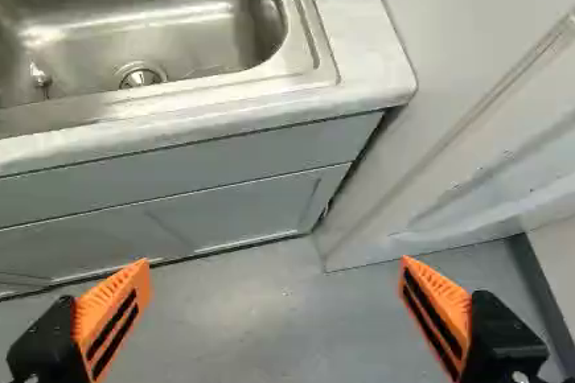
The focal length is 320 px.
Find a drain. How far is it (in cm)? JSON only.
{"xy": [138, 74], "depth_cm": 64.9}
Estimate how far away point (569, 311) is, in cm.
104.0
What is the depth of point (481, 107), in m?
0.312
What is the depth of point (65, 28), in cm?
65.4
